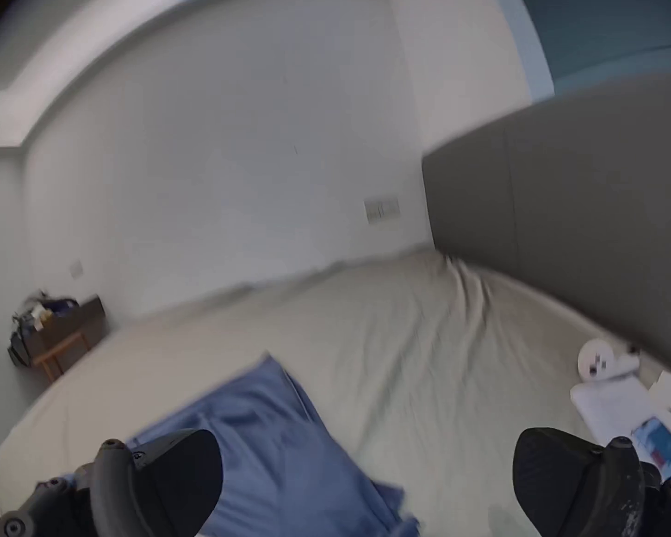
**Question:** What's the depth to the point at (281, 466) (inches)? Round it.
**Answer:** ~12 inches

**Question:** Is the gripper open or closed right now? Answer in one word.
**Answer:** Open

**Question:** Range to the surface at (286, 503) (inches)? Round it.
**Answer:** ~9 inches

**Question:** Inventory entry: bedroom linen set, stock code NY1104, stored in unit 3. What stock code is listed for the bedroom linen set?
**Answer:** NY1104

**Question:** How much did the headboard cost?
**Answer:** Can't tell from the photo.

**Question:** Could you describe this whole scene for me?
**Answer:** A bed with a pale, wrinkled sheet fills much of the view, with a crumpled blue cloth lying on it and a grey headboard at the right. Plain light walls stand behind it, and a small dark piece of furniture with things piled on top is at the far left. Two dark gripper fingers show at the bottom of the picture.

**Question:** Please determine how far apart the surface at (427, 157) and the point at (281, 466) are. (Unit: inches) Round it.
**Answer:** ~48 inches

